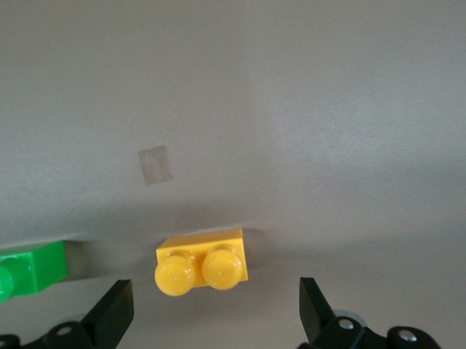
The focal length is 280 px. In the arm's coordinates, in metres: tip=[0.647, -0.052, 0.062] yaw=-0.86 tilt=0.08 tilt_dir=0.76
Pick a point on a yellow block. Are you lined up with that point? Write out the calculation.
Yellow block: pixel (203, 263)
Where the gripper would land: (219, 273)
Error right in the picture ~ -0.011 m
Error up in the picture ~ 0.006 m
Picture right, in the arm's axes = (cos(yaw), sin(yaw)) = (cos(-0.86), sin(-0.86)) = (0.652, -0.758)
Picture up, in the arm's axes = (-sin(yaw), cos(yaw)) = (0.758, 0.652)
Move = error right * picture right + error up * picture up = -0.011 * (0.652, -0.758) + 0.006 * (0.758, 0.652) = (-0.003, 0.012) m
Target = tip + move = (0.647, -0.052) + (-0.003, 0.012) = (0.644, -0.040) m
Distance to move = sqrt((-0.003)**2 + 0.012**2) = 0.012 m
Lined up (within 0.02 m)? 0.012 < 0.02, so yes
